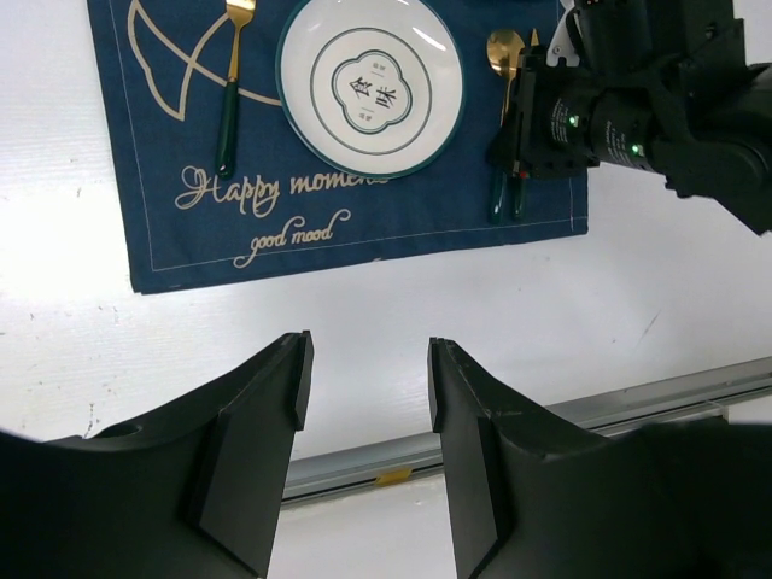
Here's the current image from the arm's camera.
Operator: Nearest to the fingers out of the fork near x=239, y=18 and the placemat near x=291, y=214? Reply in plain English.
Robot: That would be the placemat.
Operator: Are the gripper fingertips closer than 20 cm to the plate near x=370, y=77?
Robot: No
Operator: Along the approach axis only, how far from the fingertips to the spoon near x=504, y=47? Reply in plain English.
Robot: 41.3 cm or so.
